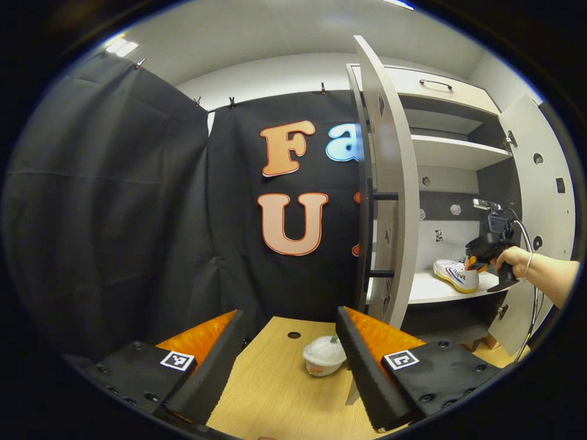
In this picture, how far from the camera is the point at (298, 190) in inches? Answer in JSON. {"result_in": 38.6}
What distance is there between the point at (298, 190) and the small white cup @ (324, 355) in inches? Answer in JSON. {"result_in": 32.7}
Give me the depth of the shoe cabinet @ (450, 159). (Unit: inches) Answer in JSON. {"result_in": 18.5}
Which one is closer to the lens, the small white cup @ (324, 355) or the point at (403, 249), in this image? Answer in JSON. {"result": "point at (403, 249)"}
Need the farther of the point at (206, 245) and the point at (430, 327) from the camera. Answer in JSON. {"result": "point at (206, 245)"}
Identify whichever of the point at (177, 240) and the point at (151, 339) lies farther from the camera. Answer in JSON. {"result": "point at (177, 240)"}
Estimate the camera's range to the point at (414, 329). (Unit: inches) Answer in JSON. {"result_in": 18.1}
